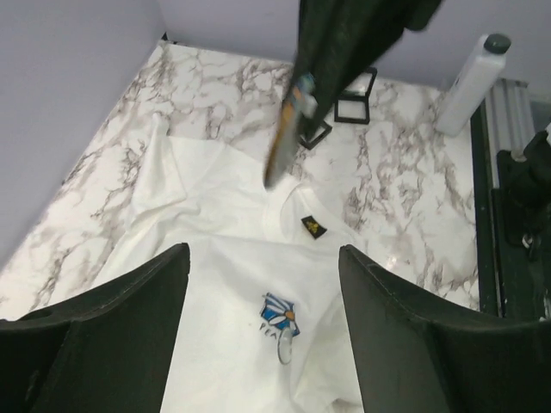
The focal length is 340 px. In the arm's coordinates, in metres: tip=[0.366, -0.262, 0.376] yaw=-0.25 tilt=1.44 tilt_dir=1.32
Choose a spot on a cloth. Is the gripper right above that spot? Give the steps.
Cloth: at (215, 214)
Where the gripper would land: (277, 366)
Offset right in the picture ≈ -0.101 m
Offset up in the picture ≈ 0.227 m
Picture right, in the arm's axes = (cos(yaw), sin(yaw)) = (cos(-0.25), sin(-0.25)) = (0.969, -0.247)
Picture up, in the arm's axes = (-sin(yaw), cos(yaw)) = (0.247, 0.969)
Move = offset right * picture right + offset up * picture up = -0.101 * (0.969, -0.247) + 0.227 * (0.247, 0.969) = (-0.042, 0.245) m
Goal = tip + move = (0.366, -0.262) + (-0.042, 0.245) = (0.324, -0.017) m
Distance to move = sqrt((-0.042)^2 + 0.245^2) = 0.249 m
Lined up (within 0.02 m)? 0.249 >= 0.02, so no
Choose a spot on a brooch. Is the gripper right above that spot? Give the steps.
Brooch: at (278, 313)
Where the gripper would land: (277, 366)
Offset right in the picture ≈ 0.002 m
Offset up in the picture ≈ 0.065 m
Picture right, in the arm's axes = (cos(yaw), sin(yaw)) = (cos(-0.25), sin(-0.25)) = (0.969, -0.247)
Picture up, in the arm's axes = (-sin(yaw), cos(yaw)) = (0.247, 0.969)
Move = offset right * picture right + offset up * picture up = 0.002 * (0.969, -0.247) + 0.065 * (0.247, 0.969) = (0.018, 0.062) m
Goal = tip + move = (0.366, -0.262) + (0.018, 0.062) = (0.384, -0.200) m
Distance to move = sqrt(0.018^2 + 0.062^2) = 0.065 m
Lined up (within 0.02 m)? 0.065 >= 0.02, so no
